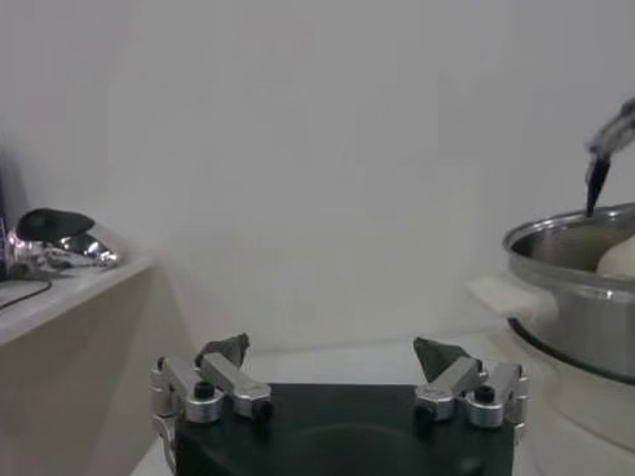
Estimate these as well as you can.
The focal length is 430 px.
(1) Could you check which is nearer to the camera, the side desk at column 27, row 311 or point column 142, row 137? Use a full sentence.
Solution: Measured from the camera, the closer of the side desk at column 27, row 311 and point column 142, row 137 is the side desk at column 27, row 311.
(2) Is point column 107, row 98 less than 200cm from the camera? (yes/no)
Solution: yes
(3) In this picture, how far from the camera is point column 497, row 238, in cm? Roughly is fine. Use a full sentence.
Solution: Point column 497, row 238 lies at roughly 69cm from the camera.
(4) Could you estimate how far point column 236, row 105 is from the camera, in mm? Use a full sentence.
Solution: Point column 236, row 105 sits 701mm from the camera.
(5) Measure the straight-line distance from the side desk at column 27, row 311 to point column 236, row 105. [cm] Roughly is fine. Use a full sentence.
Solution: Point column 236, row 105 lies at a distance from the side desk at column 27, row 311 of about 42cm.
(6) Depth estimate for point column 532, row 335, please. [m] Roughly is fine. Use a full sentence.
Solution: The z-distance from the camera to point column 532, row 335 is 0.37m.
